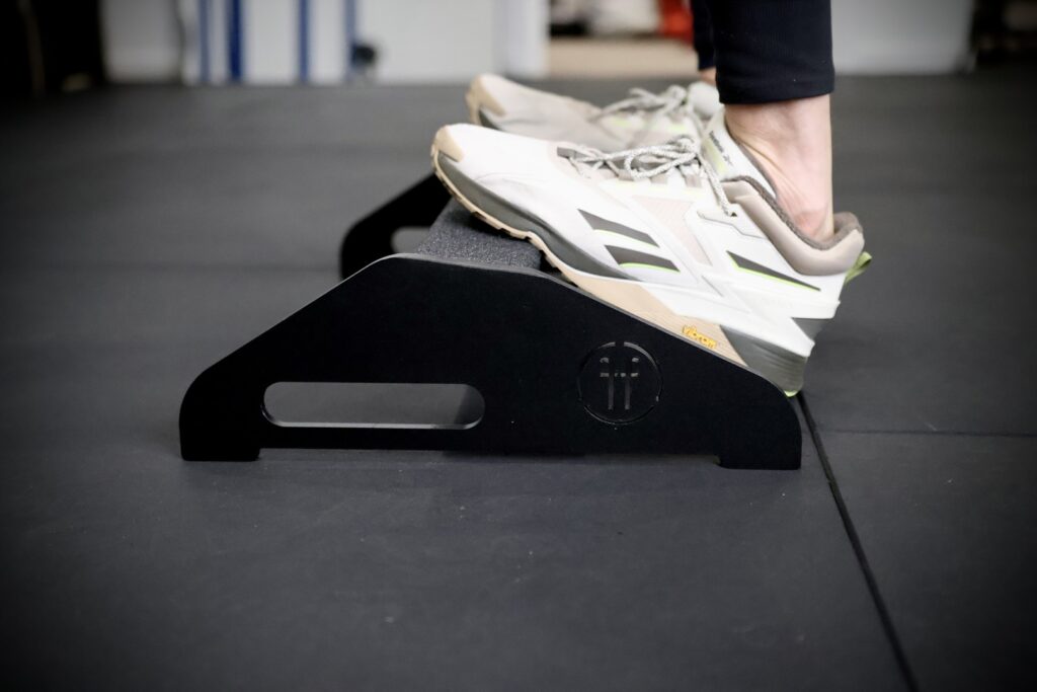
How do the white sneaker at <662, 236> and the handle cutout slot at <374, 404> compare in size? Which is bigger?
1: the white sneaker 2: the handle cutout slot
1
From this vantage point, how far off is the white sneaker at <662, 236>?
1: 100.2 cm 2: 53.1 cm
1
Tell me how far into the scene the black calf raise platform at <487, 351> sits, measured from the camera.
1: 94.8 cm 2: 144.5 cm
1
